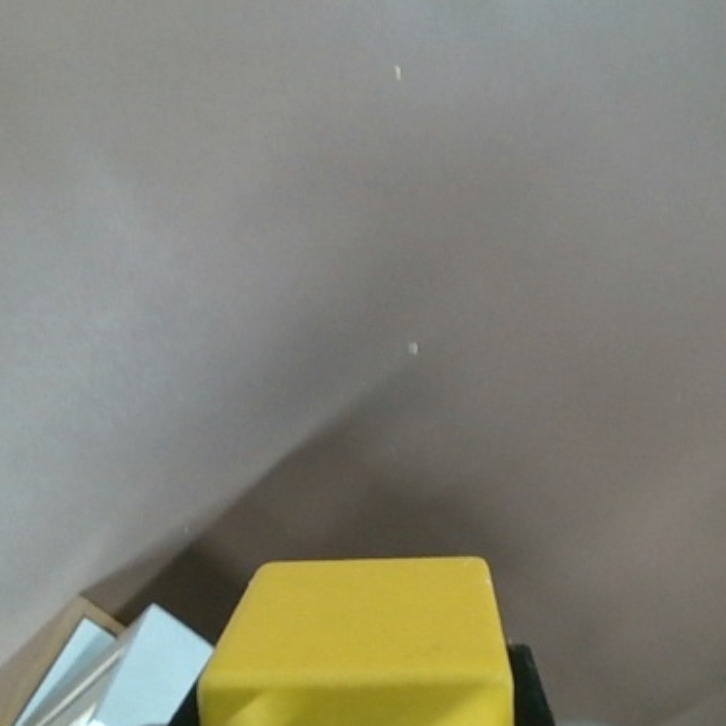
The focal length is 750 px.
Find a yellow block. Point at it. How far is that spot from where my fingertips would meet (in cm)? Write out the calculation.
Where the fingertips would meet: at (371, 678), depth ≈ 16.4 cm
Yellow block: at (359, 692), depth ≈ 12.6 cm
Forward = object depth − fingertip depth = 12.6 − 16.4 = -3.8 cm
Right of the fingertips ≈ 0.0 cm
Down from the fingertips ≈ -1.2 cm
Total distance = √(forward² + right² + down²) = √((-3.8)² + 0.0² + (-1.2)²) = 4.0 cm
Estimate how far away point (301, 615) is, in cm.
14.8
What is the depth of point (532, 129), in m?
0.39
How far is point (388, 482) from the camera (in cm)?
48.8
